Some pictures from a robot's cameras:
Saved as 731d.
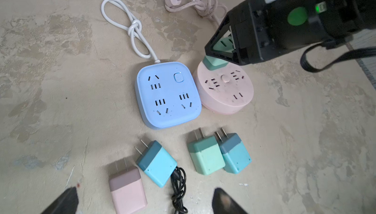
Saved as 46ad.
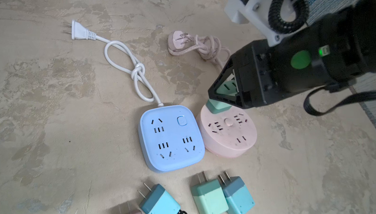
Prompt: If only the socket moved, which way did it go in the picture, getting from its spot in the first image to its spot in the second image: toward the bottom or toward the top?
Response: Toward the bottom.

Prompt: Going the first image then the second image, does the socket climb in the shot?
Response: No.

